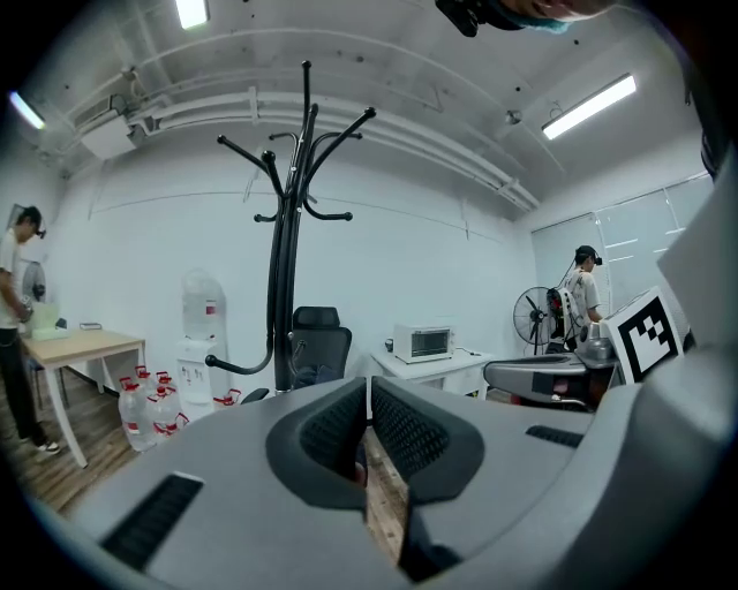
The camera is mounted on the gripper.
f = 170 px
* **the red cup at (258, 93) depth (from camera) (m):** not found
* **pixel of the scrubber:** not in frame
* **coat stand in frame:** yes
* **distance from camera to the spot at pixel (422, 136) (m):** 1.35
